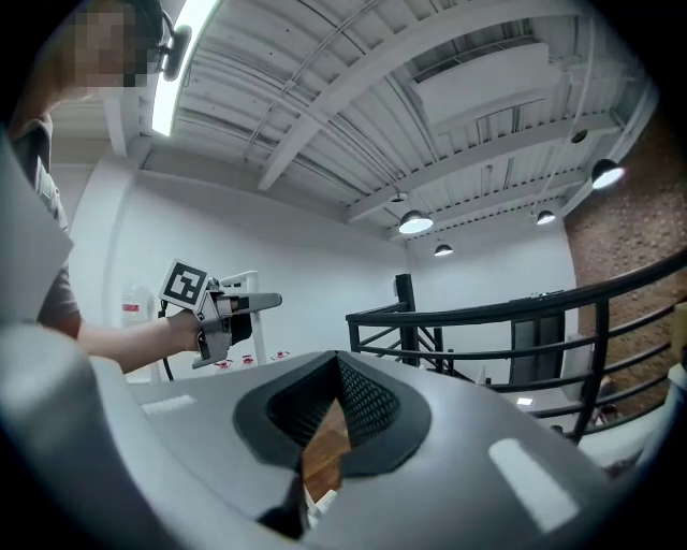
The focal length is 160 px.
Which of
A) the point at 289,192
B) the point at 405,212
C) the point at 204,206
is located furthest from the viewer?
the point at 405,212

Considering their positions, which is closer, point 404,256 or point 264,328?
point 264,328

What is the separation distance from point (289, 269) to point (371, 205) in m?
1.948

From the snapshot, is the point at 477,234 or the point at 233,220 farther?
the point at 477,234

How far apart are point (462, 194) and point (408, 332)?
343.7 cm

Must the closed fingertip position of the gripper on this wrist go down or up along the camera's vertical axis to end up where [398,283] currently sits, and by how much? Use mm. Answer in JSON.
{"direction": "down", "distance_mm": 92}

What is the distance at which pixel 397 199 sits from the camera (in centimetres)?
224.1

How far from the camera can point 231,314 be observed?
220 mm

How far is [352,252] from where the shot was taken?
11.212 feet

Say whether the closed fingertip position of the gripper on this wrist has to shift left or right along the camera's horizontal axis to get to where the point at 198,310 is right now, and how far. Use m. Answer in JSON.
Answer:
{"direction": "left", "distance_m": 0.187}

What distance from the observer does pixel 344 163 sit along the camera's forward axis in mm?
2175

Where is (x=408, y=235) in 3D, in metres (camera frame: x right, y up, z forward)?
(2.448, 1.276, 5.468)

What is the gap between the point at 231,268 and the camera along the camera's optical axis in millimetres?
1743

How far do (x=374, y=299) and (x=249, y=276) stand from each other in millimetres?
3644

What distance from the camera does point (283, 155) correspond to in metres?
1.540

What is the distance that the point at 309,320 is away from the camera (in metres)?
2.418

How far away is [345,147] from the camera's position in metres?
1.874

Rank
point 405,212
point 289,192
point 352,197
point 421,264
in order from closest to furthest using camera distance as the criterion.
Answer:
point 289,192, point 352,197, point 405,212, point 421,264

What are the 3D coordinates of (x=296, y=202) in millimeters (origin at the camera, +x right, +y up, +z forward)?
(-717, 1149, 2535)

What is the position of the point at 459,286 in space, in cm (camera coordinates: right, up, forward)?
(400.5, -49.4, 468.2)

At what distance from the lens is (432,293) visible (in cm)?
529.7

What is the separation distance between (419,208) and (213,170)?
417.9 cm

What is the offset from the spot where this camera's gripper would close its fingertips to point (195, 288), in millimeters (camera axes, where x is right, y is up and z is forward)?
(-195, 29, 77)

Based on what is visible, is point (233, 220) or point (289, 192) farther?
point (289, 192)

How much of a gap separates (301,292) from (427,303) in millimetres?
4859

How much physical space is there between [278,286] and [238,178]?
1605 mm

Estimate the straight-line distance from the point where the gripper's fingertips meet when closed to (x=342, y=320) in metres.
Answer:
2.934
